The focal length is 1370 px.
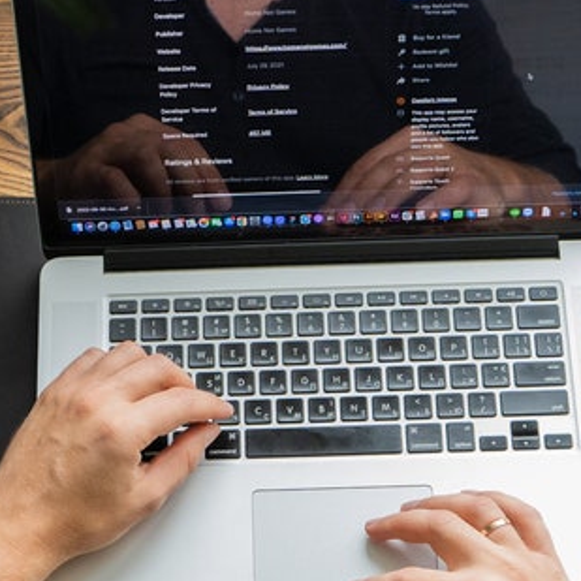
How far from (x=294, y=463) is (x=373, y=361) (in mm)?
92

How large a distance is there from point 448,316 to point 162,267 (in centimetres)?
21

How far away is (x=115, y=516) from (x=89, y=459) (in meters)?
0.04

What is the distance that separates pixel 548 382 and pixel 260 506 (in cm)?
22

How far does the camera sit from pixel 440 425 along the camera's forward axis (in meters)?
0.95

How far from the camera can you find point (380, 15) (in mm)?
912

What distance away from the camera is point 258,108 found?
37.2 inches

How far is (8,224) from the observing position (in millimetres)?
1064

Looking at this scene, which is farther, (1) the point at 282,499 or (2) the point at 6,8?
(2) the point at 6,8

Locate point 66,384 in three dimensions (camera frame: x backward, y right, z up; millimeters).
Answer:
(-919, -151, -63)

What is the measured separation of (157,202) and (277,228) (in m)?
0.09

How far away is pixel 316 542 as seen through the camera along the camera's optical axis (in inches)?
36.2

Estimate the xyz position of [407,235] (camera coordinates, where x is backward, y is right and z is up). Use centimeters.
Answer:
(-100, 8, 4)

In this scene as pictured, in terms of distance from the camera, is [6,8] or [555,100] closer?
[555,100]

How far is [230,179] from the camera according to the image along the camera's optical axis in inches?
38.2

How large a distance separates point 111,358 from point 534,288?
1.01ft

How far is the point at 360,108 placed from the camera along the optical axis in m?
0.95

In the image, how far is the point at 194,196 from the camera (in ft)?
3.20

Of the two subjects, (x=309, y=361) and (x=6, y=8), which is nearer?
(x=309, y=361)

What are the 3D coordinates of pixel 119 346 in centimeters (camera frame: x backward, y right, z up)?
(-94, -12, -4)

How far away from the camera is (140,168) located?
0.96 m
